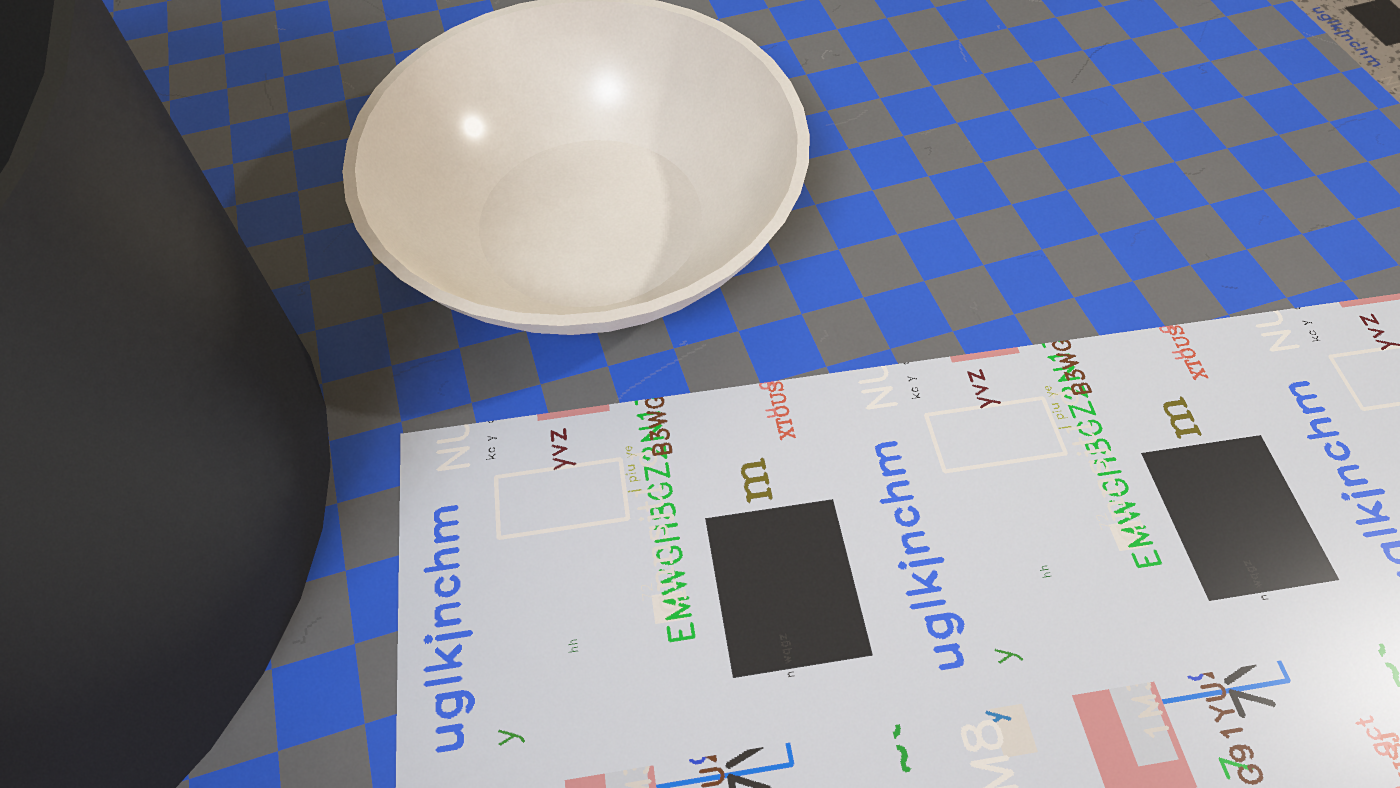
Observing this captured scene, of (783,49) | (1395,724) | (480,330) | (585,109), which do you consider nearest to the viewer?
(1395,724)

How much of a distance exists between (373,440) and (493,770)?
8.5cm

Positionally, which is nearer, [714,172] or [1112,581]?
[1112,581]

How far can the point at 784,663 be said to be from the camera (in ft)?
0.66

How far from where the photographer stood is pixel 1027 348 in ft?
0.80

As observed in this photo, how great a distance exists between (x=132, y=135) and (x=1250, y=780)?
0.765 ft

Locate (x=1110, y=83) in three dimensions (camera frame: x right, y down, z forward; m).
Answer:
(0.128, -0.097, 0.296)

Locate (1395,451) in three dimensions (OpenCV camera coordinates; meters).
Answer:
(0.165, 0.014, 0.226)

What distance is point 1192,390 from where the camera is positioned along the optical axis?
0.774 ft

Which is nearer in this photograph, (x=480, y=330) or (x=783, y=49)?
(x=480, y=330)

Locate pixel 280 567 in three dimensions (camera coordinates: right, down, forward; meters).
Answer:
(-0.088, 0.036, 0.200)

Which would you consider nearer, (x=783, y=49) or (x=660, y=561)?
(x=660, y=561)

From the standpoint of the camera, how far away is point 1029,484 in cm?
22.3

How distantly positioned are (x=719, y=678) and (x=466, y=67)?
0.589ft

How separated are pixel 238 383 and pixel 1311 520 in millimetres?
232

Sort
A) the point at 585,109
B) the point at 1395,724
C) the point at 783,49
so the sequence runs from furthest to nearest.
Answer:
the point at 783,49 > the point at 585,109 > the point at 1395,724

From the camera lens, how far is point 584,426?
9.18 inches

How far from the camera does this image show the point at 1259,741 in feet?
0.63

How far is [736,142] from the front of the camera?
26.4cm

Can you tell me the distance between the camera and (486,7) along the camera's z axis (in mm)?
321

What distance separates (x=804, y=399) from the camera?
23.6 centimetres

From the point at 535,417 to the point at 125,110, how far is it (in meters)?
0.11

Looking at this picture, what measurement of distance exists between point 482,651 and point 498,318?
7.2 centimetres
